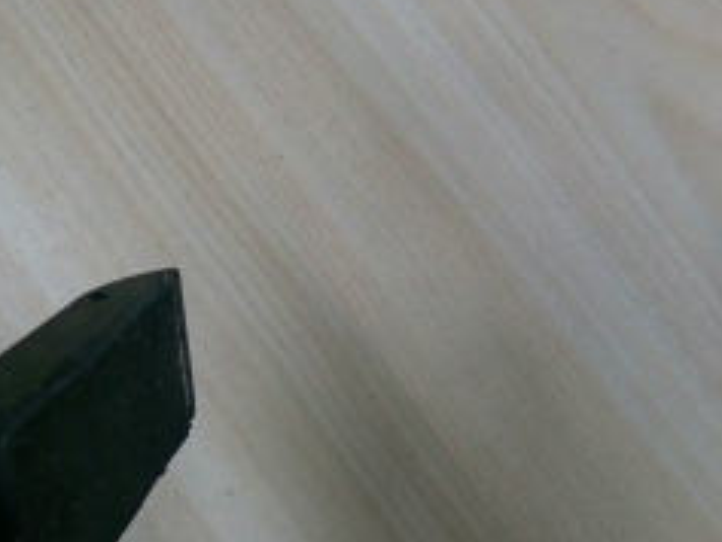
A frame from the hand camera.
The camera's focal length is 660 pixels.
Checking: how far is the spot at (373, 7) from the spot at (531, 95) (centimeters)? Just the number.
4.2
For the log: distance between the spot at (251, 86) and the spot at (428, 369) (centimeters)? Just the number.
7.3
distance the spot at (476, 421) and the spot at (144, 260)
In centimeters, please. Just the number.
7.7
